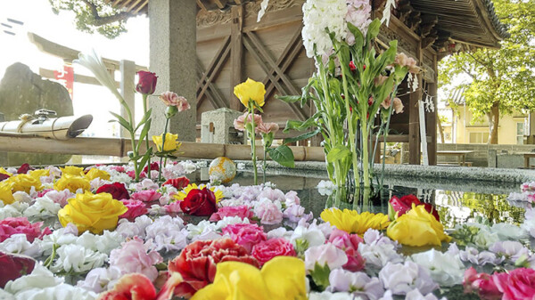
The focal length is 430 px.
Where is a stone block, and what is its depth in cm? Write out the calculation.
Pixel: (220, 126)
Edge pixels: (201, 122), (244, 134)
Apparent size = √((244 - 201)² + (134 - 122)²) = 45 px
Physical size ≈ 35.8 cm
Depth = focal length × physical size / apparent size = 430 × 35.8 / 45 = 342.1 cm
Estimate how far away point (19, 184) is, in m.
1.449
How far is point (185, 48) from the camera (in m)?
3.286
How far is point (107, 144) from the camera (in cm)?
226.4
